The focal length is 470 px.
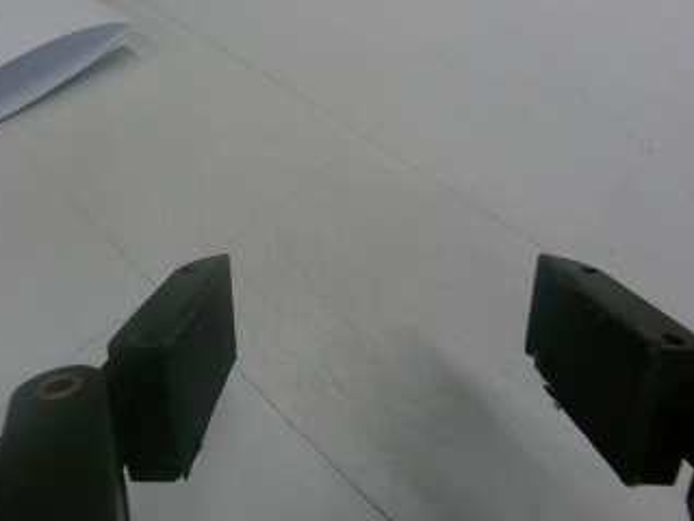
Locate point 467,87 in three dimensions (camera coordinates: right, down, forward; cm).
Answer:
(5.1, -7.3, 19.9)

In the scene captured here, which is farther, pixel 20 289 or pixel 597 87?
pixel 597 87

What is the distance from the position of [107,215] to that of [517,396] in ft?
0.445

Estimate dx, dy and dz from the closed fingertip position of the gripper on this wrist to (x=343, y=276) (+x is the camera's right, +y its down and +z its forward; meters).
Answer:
(-0.008, -0.001, 0.031)

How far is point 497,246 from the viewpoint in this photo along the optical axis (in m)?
0.153

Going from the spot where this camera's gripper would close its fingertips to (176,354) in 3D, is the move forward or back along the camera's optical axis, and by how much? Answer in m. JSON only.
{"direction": "back", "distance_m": 0.044}

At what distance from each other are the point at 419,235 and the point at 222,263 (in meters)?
0.079

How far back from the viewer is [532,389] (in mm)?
126

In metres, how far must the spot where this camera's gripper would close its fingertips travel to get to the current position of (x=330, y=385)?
0.031

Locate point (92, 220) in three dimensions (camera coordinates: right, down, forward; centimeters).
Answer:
(-8.3, -1.3, 15.1)

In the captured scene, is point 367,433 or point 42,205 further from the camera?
point 42,205

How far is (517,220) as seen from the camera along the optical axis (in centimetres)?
15.9

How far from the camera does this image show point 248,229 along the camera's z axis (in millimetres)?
152

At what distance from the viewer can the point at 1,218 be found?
0.490ft

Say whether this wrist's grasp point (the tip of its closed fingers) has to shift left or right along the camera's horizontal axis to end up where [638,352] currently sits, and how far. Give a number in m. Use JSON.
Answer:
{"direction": "right", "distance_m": 0.035}

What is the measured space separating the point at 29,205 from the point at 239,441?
4.23 inches

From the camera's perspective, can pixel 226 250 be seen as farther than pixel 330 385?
Yes

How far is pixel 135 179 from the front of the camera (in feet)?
0.531

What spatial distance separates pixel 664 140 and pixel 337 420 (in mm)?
168

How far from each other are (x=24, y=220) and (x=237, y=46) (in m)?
0.115

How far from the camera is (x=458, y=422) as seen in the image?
12.1 centimetres

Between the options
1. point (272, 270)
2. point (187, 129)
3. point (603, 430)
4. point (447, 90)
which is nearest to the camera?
point (603, 430)

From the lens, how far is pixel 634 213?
0.537 feet

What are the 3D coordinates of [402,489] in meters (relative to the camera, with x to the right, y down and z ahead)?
(0.013, 0.054, 0.111)

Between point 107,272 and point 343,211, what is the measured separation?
2.98 inches

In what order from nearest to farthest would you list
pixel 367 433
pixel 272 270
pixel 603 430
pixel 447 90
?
pixel 603 430 → pixel 367 433 → pixel 272 270 → pixel 447 90

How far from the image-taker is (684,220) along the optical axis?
0.163 m
